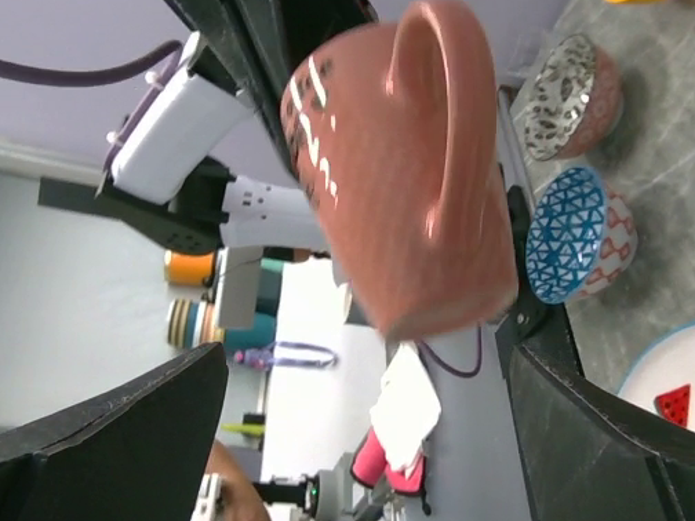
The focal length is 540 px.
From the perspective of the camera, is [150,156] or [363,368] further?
[363,368]

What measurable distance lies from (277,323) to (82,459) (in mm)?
2832

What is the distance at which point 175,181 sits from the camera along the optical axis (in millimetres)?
501

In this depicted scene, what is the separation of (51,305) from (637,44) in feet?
10.021

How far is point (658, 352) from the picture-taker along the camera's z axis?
0.366m

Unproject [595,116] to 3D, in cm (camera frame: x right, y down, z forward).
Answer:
(21.5, -12.5, 46.1)

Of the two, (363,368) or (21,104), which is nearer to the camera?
(21,104)

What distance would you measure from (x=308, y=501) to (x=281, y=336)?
1711 mm

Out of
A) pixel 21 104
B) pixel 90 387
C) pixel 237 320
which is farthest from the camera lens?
pixel 90 387

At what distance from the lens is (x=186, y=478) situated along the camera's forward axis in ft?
0.388

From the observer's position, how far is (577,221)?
48.2 centimetres

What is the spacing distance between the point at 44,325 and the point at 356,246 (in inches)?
122.13

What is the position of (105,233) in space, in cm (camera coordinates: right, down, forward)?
(-139.6, -15.2, 323.9)

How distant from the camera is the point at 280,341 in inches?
110.21

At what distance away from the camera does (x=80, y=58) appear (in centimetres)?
78.4

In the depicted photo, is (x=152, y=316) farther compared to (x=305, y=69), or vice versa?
(x=152, y=316)

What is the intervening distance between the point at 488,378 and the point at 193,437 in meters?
0.580

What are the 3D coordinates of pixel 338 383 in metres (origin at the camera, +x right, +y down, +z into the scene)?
(-0.043, 0.608, 2.659)

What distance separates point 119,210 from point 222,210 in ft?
0.310

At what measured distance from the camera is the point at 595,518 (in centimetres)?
8.2

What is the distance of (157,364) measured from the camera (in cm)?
282.4

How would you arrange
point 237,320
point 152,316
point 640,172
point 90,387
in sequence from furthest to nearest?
1. point 152,316
2. point 90,387
3. point 237,320
4. point 640,172

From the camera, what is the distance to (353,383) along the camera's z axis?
8.208 feet
